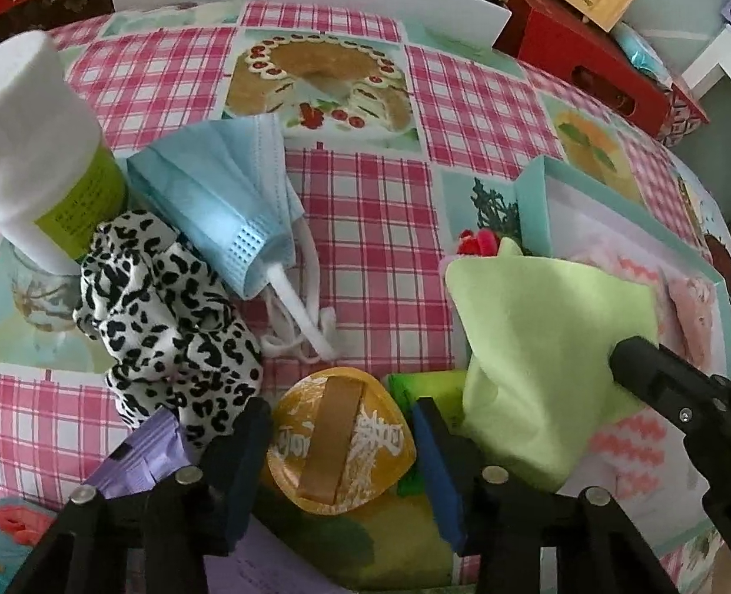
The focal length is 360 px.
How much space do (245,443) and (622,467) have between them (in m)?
0.192

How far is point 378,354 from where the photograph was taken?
14.9 cm

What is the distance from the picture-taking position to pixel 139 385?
0.319 ft

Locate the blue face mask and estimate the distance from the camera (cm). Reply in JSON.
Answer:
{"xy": [222, 199], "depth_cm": 11.6}

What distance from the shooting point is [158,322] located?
3.97 inches

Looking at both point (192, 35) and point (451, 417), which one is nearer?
point (451, 417)

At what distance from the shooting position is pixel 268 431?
0.103 metres

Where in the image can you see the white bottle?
(27, 140)

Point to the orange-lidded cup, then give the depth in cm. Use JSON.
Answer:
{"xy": [339, 441], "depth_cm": 11.0}

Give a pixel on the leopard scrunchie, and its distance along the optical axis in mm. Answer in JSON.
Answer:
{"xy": [169, 323], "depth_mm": 102}

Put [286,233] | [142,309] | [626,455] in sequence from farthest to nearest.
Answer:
[626,455], [286,233], [142,309]

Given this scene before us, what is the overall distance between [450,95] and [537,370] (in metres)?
0.202

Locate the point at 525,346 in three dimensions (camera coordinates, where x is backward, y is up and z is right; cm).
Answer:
(-10.8, -1.5, 5.2)

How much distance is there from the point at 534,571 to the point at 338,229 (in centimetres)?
15.0

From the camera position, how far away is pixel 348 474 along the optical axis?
0.107 metres

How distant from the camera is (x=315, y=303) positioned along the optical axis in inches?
5.53

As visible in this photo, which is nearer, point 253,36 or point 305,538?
point 305,538

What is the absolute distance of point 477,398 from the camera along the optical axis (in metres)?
0.116

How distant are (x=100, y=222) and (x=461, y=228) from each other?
0.170 metres

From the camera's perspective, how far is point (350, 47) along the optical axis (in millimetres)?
212

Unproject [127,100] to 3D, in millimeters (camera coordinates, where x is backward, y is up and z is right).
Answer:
(-161, 123, -141)
